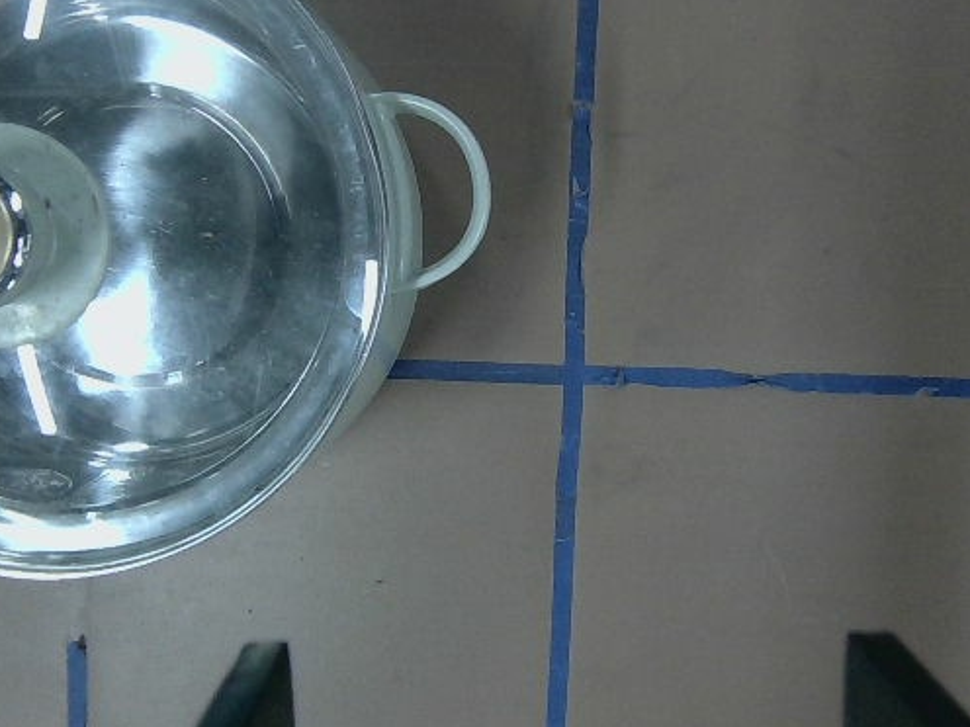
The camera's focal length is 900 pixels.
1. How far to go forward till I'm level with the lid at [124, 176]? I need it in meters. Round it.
0.25 m
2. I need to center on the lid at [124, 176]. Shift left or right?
left
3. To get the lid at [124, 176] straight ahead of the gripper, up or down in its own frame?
up
